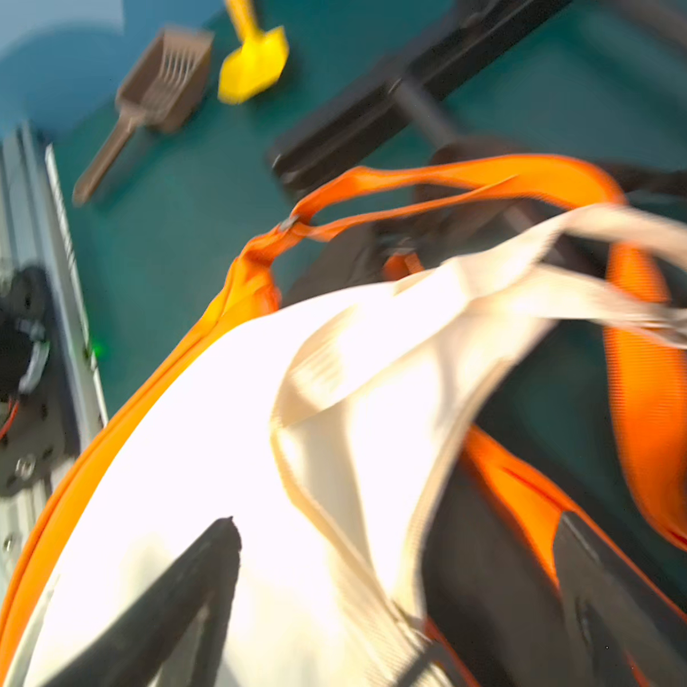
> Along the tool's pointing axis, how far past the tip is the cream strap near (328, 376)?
0.085 m.
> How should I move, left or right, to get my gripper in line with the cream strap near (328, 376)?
Left.
